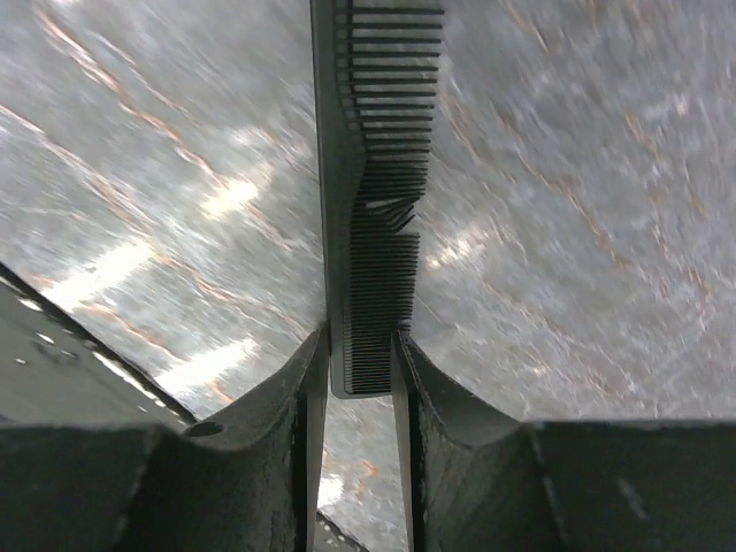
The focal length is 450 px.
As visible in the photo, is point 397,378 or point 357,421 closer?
point 397,378

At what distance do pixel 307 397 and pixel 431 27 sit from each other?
0.08 m

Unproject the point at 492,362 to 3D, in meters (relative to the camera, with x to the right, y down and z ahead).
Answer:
(0.046, 0.031, 0.162)

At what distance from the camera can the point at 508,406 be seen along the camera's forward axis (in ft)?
0.58

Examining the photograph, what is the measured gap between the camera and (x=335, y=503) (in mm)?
217

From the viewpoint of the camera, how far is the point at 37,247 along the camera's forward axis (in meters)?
0.13

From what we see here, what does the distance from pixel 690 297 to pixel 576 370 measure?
45 mm

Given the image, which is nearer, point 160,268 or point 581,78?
point 581,78

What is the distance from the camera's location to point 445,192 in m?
0.12

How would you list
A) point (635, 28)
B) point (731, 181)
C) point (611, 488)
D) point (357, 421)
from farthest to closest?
point (357, 421), point (731, 181), point (635, 28), point (611, 488)

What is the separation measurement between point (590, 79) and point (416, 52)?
4.2 cm

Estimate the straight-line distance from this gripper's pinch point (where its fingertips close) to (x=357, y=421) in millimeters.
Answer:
48

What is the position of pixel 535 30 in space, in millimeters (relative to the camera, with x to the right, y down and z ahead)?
(37, -55, 99)

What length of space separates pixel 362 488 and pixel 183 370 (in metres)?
0.10

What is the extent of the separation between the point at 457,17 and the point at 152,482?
10.2cm

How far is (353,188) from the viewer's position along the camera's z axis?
0.385 feet

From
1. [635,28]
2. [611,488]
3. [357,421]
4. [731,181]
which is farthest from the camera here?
[357,421]

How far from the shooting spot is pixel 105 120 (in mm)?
107

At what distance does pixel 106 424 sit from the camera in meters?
0.17

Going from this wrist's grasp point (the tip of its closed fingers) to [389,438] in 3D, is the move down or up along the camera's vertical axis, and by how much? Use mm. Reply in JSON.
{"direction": "down", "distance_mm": 47}

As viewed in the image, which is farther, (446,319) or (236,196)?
(446,319)

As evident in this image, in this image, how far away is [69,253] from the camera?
12.8 cm

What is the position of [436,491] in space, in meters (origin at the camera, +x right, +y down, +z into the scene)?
(0.010, 0.029, 0.061)

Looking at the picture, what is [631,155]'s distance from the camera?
117mm

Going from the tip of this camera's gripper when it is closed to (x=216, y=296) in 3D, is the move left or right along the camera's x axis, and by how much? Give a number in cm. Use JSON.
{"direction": "left", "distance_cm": 4.4}

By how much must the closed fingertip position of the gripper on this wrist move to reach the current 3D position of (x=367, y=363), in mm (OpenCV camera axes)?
(2, 9, 6)

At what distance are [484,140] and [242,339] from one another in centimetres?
9.8
